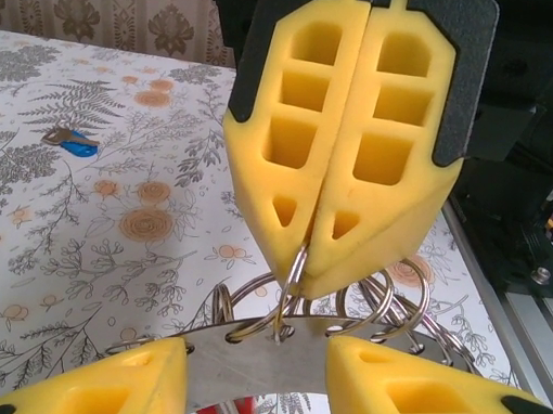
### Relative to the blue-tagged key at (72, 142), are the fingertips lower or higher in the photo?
In the photo, the fingertips appear lower than the blue-tagged key at (72, 142).

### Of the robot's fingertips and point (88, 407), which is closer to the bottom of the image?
Point (88, 407) is nearer the bottom of the image than the robot's fingertips.

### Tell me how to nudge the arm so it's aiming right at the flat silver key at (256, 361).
That's 0.0 inches to the left and 0.2 inches down.

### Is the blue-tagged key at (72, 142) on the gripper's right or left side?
I'm going with left.

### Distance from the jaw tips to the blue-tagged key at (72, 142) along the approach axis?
Roughly 11.9 inches.

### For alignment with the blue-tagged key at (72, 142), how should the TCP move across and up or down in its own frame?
Aligning the claw with the blue-tagged key at (72, 142) in the tool frame takes 6.5 inches to the left and 1.9 inches down.

